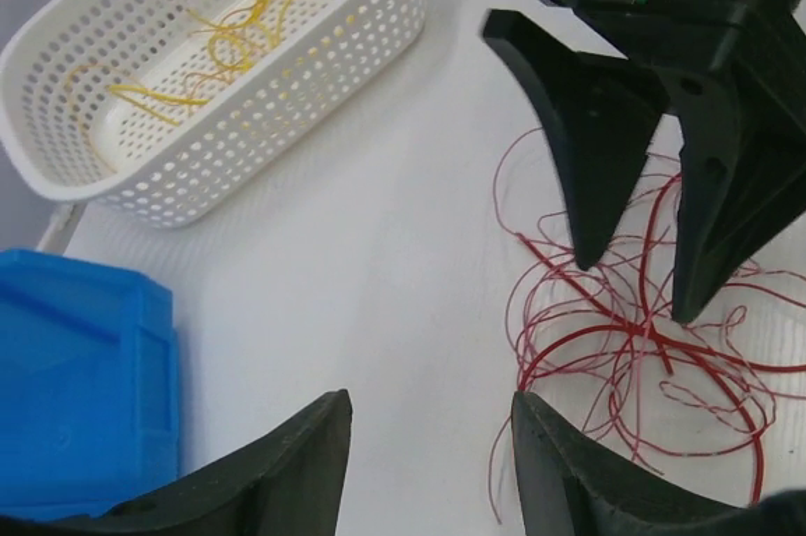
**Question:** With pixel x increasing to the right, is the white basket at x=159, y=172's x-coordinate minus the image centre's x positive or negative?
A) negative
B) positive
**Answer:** A) negative

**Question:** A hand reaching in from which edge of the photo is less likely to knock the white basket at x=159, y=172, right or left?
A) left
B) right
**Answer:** B) right

